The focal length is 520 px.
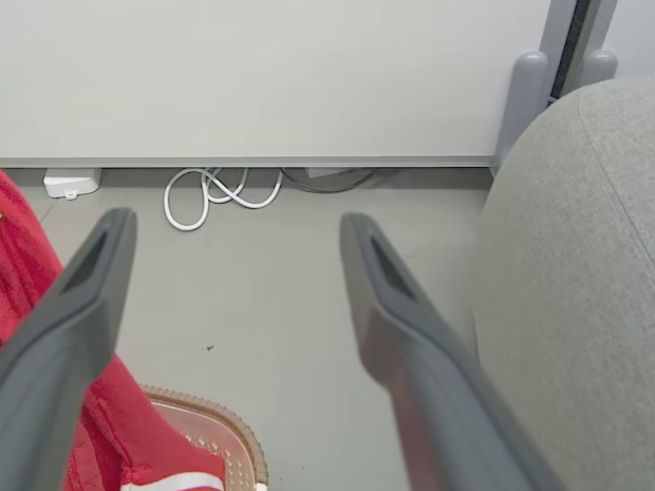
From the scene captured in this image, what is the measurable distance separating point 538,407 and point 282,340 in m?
0.359

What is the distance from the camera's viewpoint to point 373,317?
0.280ft

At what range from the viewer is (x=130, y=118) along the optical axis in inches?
29.35

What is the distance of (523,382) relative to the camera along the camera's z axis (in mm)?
378

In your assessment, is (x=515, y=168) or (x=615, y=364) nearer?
(x=615, y=364)

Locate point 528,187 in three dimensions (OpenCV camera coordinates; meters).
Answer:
(0.150, -0.045, 0.414)

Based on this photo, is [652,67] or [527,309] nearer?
[527,309]

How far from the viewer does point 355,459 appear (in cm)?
55.5

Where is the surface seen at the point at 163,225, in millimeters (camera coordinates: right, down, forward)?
(-263, -32, 800)

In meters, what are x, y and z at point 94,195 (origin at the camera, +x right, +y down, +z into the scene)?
(-0.407, -0.086, 0.851)

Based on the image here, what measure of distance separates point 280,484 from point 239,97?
49.3 cm

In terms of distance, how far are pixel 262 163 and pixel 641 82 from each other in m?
0.514

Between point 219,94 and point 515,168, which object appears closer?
point 515,168

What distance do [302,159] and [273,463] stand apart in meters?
0.436

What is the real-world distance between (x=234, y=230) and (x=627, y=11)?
1.898ft

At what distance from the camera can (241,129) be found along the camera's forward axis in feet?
2.487

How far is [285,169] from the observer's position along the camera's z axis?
0.888 metres

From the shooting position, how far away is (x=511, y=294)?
416 millimetres

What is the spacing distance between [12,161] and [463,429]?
36.99 inches

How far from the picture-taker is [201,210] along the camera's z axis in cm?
82.1

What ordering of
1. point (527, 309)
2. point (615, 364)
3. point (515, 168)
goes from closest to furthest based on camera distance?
point (615, 364), point (527, 309), point (515, 168)

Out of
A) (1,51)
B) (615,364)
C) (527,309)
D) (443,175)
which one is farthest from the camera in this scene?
(443,175)

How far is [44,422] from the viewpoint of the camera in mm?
63
